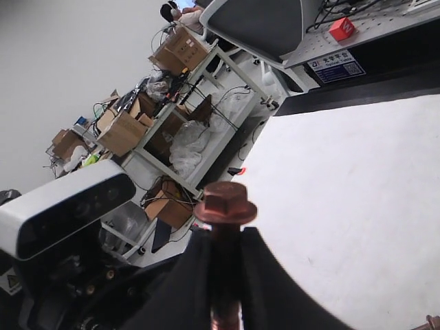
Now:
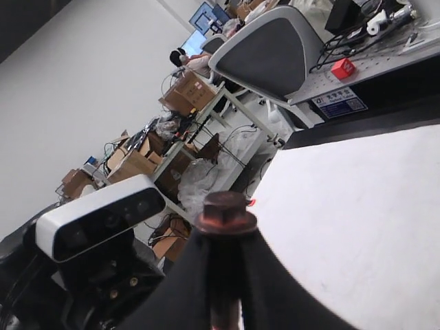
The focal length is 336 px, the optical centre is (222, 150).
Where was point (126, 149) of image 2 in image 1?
[115, 110]
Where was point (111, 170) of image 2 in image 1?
[101, 132]
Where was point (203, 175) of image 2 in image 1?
[195, 138]
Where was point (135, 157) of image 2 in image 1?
[125, 119]
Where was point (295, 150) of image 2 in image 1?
[288, 117]
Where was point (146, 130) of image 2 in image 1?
[136, 90]
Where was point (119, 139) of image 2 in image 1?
[109, 99]
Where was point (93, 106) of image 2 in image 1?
[81, 64]
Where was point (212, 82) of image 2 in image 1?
[205, 40]
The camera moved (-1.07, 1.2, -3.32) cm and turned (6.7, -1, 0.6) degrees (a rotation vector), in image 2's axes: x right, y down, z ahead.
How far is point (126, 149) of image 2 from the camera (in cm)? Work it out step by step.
Same point in image 1: (115, 110)
Lens distortion: small
With the camera's turn undone = (115, 110) rotated by (-6.7, 1, -0.6) degrees = (122, 151)
Shift in x = 122 - 126 = -4 px, too small to triangulate
Depth by eye ≈ 236.3 cm
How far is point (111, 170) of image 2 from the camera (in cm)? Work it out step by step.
Same point in image 1: (101, 132)
Lens distortion: small
With the camera's turn undone = (101, 132) rotated by (-6.7, 1, -0.6) degrees = (108, 173)
Shift in x = 108 - 111 = -3 px, too small to triangulate
Depth by eye ≈ 233.3 cm
